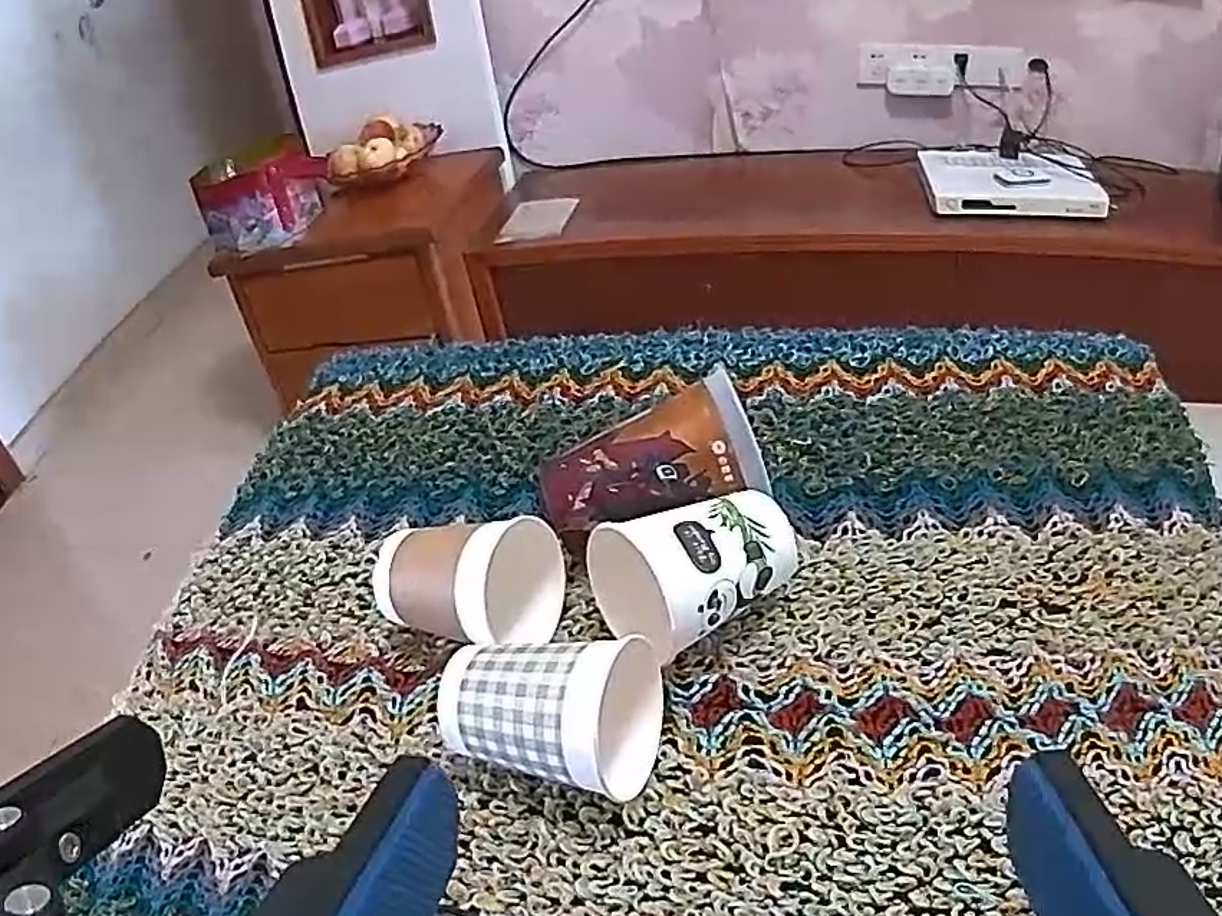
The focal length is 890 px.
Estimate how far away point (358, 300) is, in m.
1.48
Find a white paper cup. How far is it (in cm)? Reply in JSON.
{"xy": [550, 711], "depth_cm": 35.7}
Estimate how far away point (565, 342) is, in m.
0.68
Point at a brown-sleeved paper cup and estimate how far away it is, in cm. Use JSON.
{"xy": [694, 445], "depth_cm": 46.5}
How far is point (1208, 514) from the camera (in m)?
0.49
